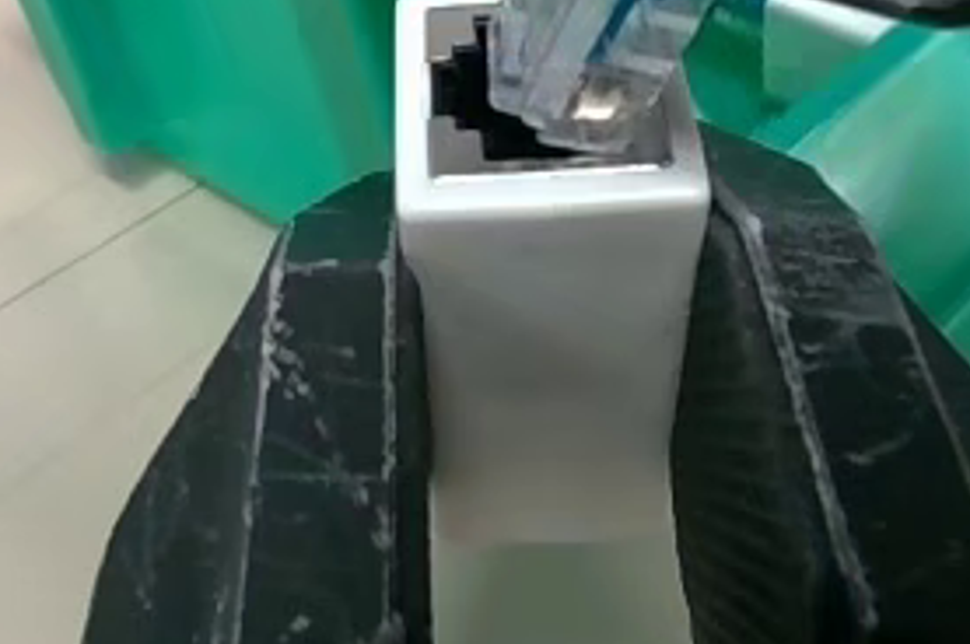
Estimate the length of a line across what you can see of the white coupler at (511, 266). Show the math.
Actual size ≈ 1.6 cm
Edges: (411, 266), (695, 266)
Apparent size = 695 - 411 = 284 px
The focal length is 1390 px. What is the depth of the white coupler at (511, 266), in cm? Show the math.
Distance = focal length * actual size / apparent size = 1390 * 1.6 / 284 = 7.8 cm
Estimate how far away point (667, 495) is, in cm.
8.7
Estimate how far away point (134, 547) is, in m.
0.061
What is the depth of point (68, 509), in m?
0.179
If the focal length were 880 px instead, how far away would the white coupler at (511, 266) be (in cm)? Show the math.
Distance = focal length * actual size / apparent size = 880 * 1.6 / 284 = 5.0 cm
